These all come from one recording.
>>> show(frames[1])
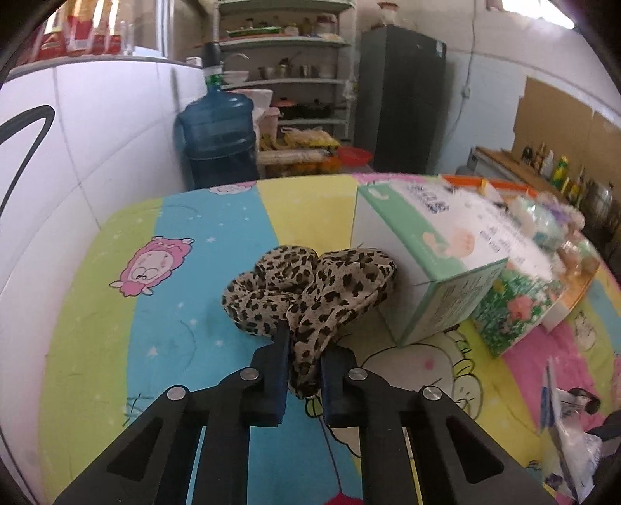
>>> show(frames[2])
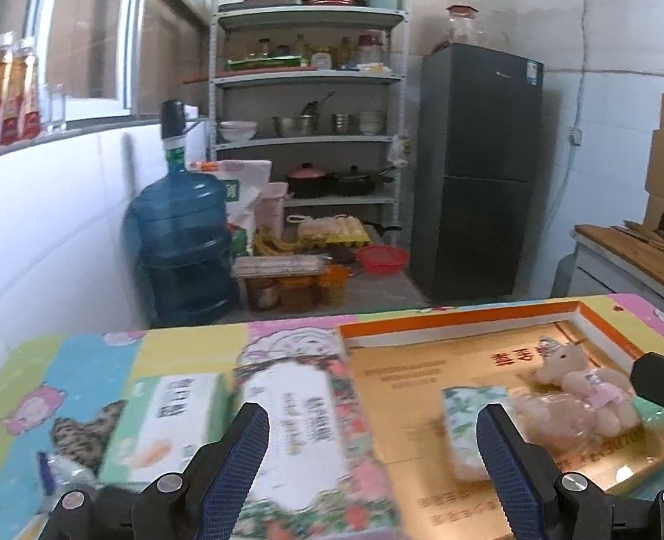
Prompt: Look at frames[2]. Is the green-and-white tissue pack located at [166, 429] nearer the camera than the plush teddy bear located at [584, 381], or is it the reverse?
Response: Between the green-and-white tissue pack located at [166, 429] and the plush teddy bear located at [584, 381], the one more in the foreground is the green-and-white tissue pack.

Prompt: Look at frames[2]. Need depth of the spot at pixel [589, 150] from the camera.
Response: The camera sees the spot at pixel [589, 150] at a depth of 59.4 in.

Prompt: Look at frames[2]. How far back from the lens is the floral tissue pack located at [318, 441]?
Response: As far as I can tell, the floral tissue pack located at [318, 441] is 7.0 in from the camera.

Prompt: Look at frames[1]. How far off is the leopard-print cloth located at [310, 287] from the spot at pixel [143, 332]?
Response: The real-world distance between the spot at pixel [143, 332] and the leopard-print cloth located at [310, 287] is approximately 5.1 in.

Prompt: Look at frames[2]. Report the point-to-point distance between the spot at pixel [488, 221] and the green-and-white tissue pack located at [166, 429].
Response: A string stretched from the spot at pixel [488, 221] to the green-and-white tissue pack located at [166, 429] would measure 79.3 in.

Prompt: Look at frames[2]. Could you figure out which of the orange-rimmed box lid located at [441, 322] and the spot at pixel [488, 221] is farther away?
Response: Between the orange-rimmed box lid located at [441, 322] and the spot at pixel [488, 221], the more distant from the lens is the spot at pixel [488, 221].

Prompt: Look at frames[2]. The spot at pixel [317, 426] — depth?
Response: Measured from the camera, the spot at pixel [317, 426] is 7.4 in away.

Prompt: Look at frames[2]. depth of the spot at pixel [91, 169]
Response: The z-distance from the camera to the spot at pixel [91, 169] is 25.7 in.

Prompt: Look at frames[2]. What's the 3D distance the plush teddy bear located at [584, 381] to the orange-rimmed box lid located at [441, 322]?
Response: The plush teddy bear located at [584, 381] and the orange-rimmed box lid located at [441, 322] are 6.1 in apart.

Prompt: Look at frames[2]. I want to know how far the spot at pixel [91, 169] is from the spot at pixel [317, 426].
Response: The direct distance between the spot at pixel [91, 169] and the spot at pixel [317, 426] works out to 30.3 in.

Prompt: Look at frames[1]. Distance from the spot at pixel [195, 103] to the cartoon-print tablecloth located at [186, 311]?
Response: The direct distance between the cartoon-print tablecloth located at [186, 311] and the spot at pixel [195, 103] works out to 30.6 in.

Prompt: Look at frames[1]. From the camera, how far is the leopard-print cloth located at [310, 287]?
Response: The distance from the camera to the leopard-print cloth located at [310, 287] is 4.7 in.

